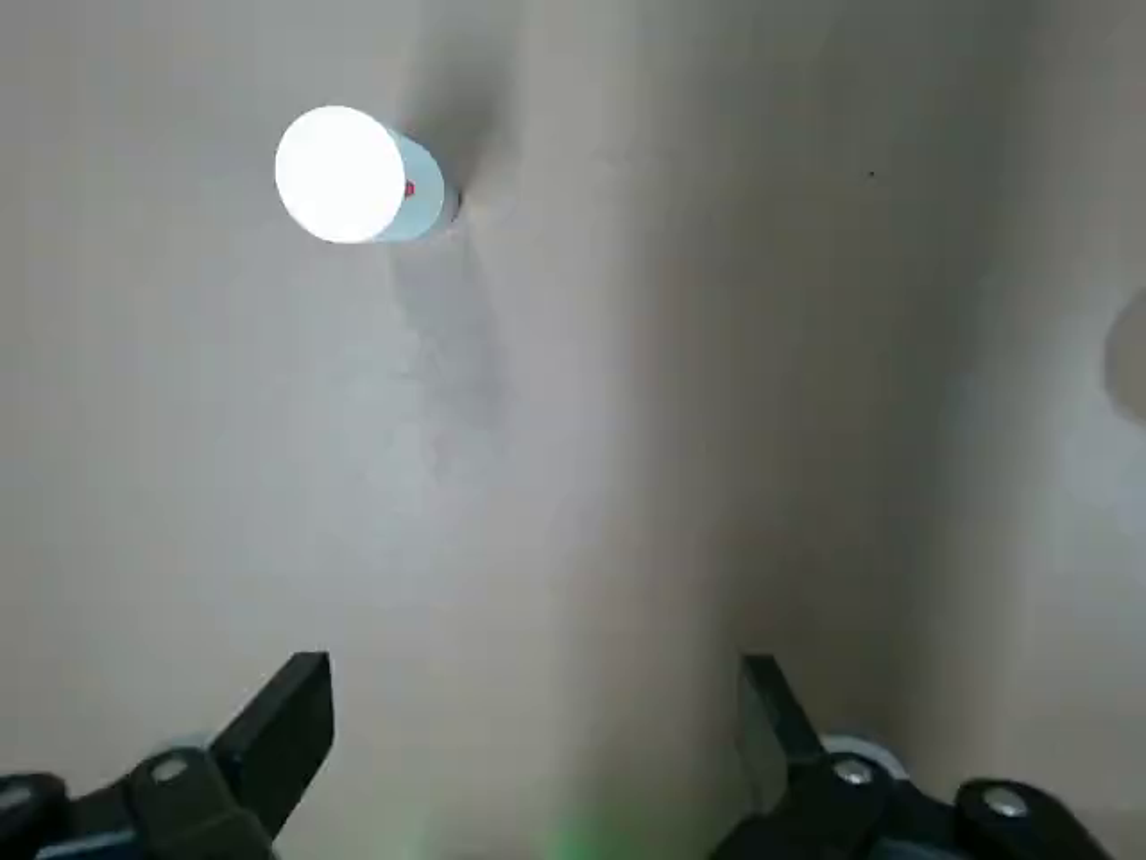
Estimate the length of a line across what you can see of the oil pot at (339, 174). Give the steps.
Real size ≈ 5.8 cm
Edges: (331, 241), (392, 130)
Size in the image = sqrt((392 - 331)^2 + (241 - 130)^2) = 127 px
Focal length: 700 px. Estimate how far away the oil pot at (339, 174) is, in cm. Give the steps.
Distance = focal length * real size / size in the image = 700 * 5.8 / 127 = 32.0 cm
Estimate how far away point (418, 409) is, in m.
0.529
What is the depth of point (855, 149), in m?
0.482
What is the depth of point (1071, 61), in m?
0.470
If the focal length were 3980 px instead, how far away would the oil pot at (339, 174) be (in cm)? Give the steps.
Distance = focal length * real size / size in the image = 3980 * 5.8 / 127 = 181.8 cm
